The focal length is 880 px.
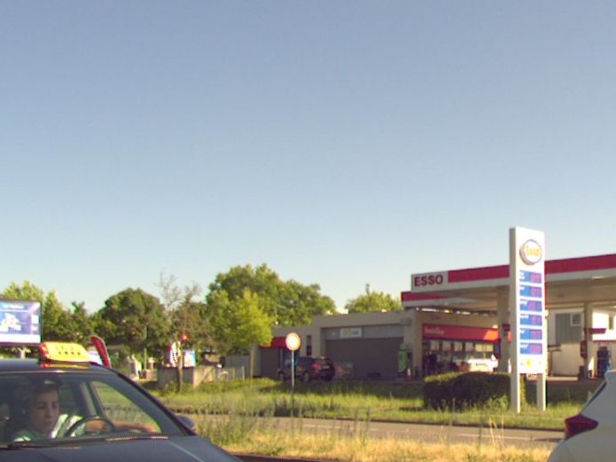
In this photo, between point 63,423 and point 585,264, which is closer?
point 63,423

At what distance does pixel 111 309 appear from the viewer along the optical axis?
74.5 metres

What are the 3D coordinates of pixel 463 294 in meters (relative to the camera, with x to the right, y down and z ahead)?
(8.25, 3.24, 46.34)

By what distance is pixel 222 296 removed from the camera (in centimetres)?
7995

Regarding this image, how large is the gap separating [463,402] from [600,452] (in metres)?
26.0

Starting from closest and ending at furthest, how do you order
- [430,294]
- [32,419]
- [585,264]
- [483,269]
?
1. [32,419]
2. [585,264]
3. [483,269]
4. [430,294]

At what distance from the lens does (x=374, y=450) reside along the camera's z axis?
39.5 feet

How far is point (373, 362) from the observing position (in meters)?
56.7

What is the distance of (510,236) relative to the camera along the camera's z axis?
3081 centimetres

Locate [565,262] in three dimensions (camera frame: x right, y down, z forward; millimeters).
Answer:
(11512, 1287, 38714)

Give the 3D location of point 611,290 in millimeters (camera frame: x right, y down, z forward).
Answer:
(15370, 2809, 43408)

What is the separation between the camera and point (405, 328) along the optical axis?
54.3 meters

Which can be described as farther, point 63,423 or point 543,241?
point 543,241

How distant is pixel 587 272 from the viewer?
37.9 m

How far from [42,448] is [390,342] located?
51568 millimetres

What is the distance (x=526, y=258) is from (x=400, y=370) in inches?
925

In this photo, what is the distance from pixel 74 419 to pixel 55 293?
231 feet

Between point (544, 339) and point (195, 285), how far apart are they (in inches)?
901

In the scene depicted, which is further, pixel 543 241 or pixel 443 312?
pixel 443 312

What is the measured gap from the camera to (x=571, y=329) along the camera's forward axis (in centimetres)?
6806

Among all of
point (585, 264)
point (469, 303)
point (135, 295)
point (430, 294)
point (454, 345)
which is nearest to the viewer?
point (585, 264)

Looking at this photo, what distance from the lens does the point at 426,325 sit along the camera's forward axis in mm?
54687

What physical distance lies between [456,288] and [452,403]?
40.1 ft
